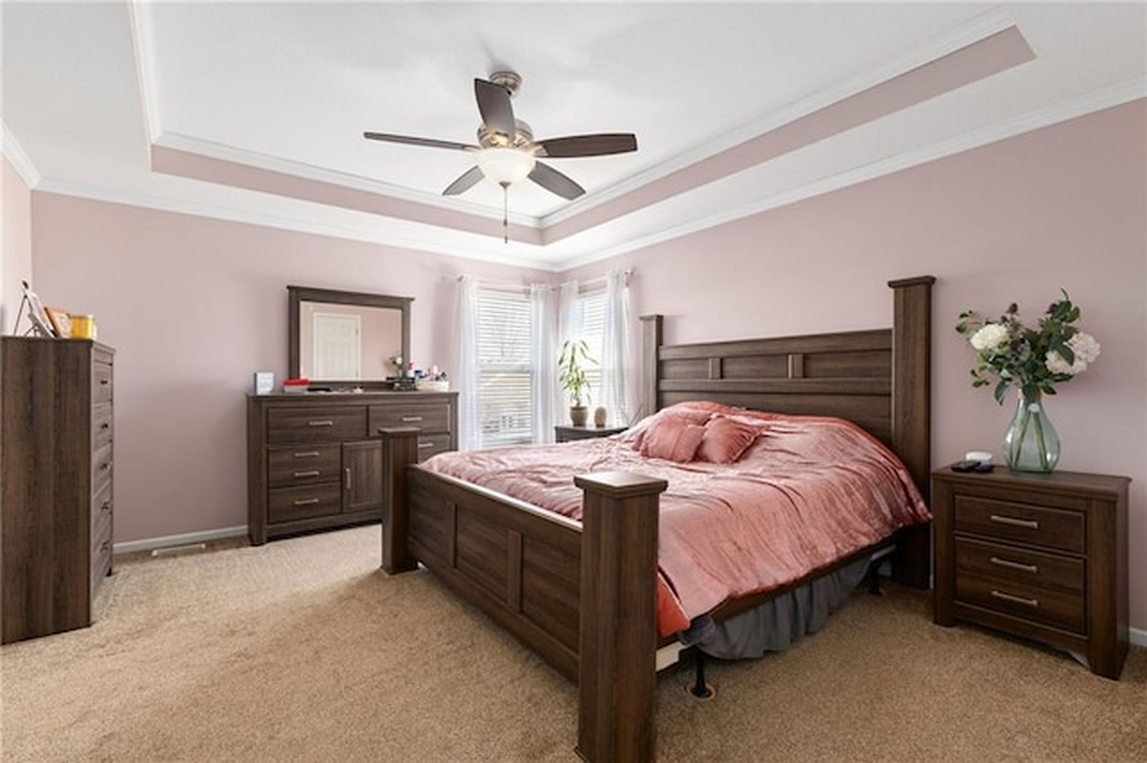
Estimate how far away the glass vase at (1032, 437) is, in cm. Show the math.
Edge pixels: (1021, 391), (1021, 472)
True span ~ 38.0 cm
Span in the image = 472 - 391 = 81 px
Focal length ~ 560 px
Depth = focal length * true span / span in the image = 560 * 38.0 / 81 = 262.7 cm
